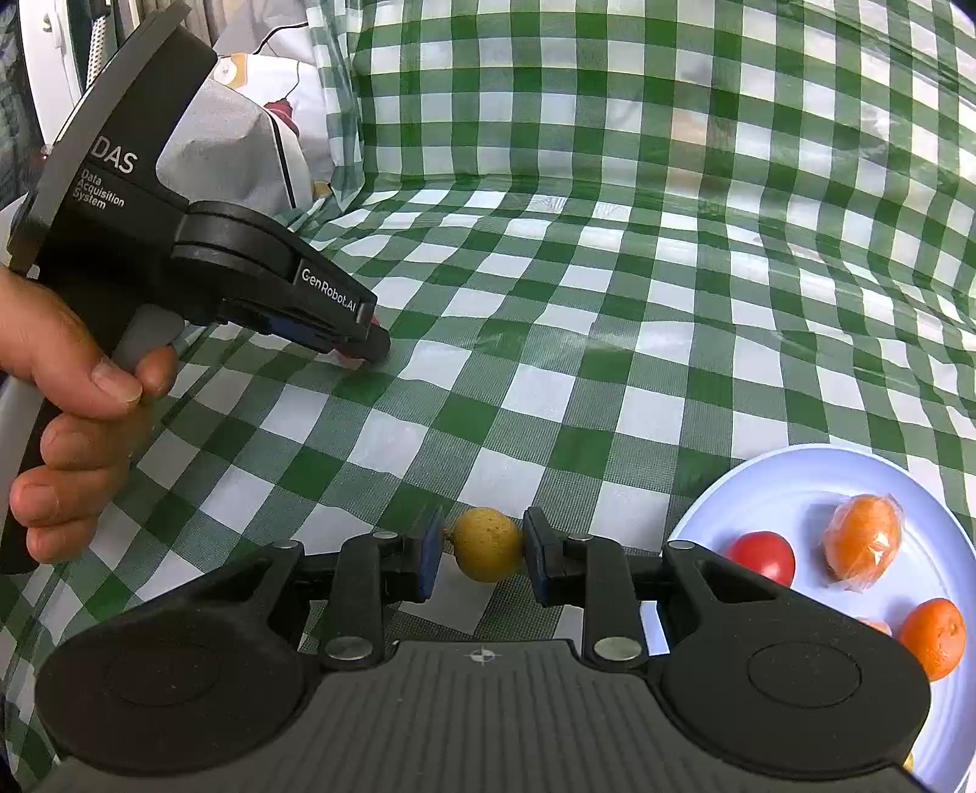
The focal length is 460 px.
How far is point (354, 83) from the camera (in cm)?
37.0
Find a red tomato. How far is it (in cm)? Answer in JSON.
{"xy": [764, 552], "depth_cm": 14.0}
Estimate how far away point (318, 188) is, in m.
0.42
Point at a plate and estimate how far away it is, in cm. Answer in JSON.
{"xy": [787, 491], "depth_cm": 17.2}
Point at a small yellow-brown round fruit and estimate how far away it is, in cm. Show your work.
Pixel: (486, 538)
Edges: (476, 508), (499, 581)
Size in the image = √((499 − 476)² + (581 − 508)²) = 77 px
True size ≈ 2.2 cm
Distance from the camera = focal length × true size ÷ size in the image = 460 × 2.2 ÷ 77 = 13.1 cm
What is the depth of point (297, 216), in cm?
39.0
